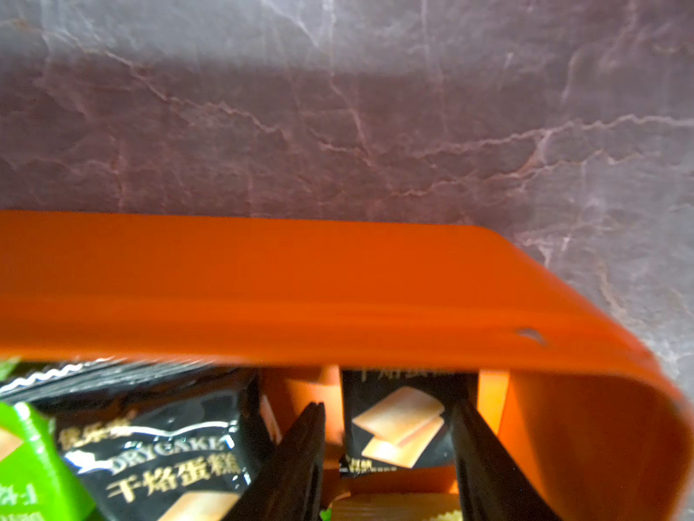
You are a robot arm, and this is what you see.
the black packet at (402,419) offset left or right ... Right by 0.005 meters
